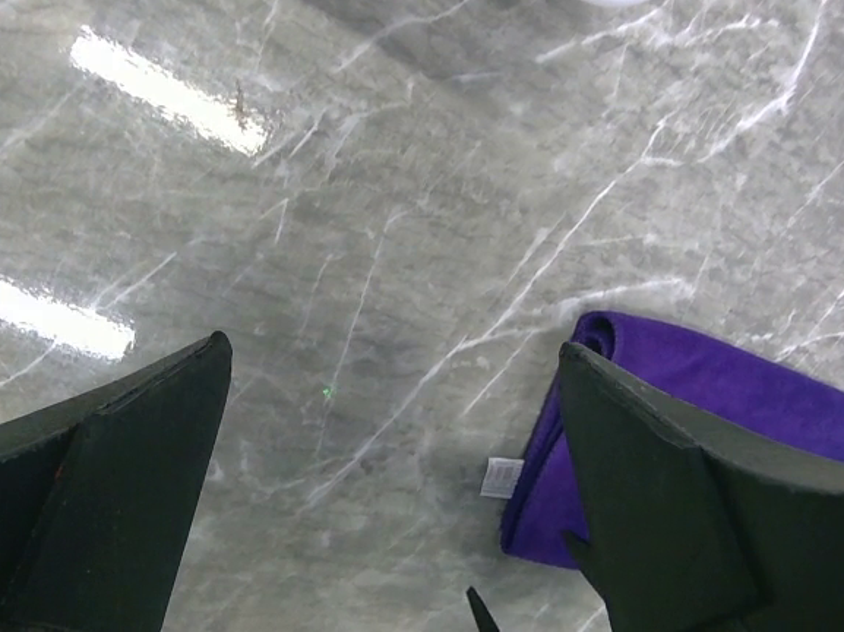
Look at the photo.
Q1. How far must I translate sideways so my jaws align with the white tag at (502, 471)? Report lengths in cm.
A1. 5.3 centimeters right

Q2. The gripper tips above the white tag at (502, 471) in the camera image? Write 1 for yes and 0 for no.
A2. 1

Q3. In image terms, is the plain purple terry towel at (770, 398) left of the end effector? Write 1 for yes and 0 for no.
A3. 0

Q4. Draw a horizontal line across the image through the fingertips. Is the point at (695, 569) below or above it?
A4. below

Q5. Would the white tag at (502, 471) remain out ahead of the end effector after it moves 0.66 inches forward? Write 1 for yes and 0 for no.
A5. 1

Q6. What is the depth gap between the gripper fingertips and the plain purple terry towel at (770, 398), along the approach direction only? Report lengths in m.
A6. 0.096 meters

